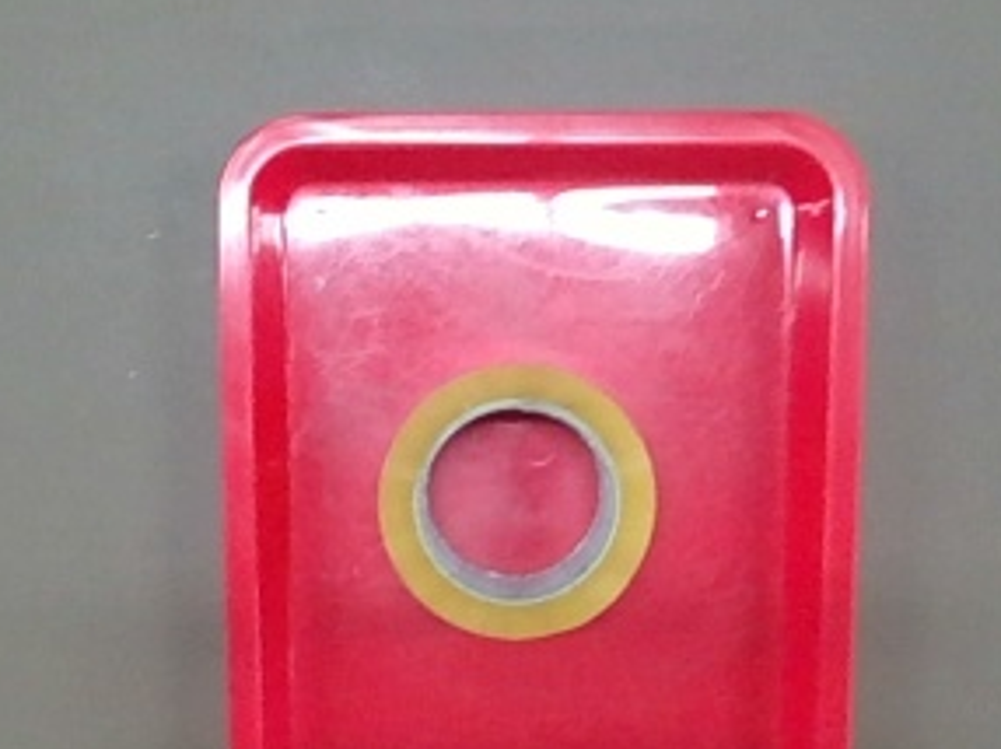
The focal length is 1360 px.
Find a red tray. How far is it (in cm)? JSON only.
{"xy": [470, 729], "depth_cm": 60.9}
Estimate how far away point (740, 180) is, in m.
0.566
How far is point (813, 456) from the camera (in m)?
0.578
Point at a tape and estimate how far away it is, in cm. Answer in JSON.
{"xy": [484, 603], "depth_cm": 55.9}
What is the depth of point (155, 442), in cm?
59.5
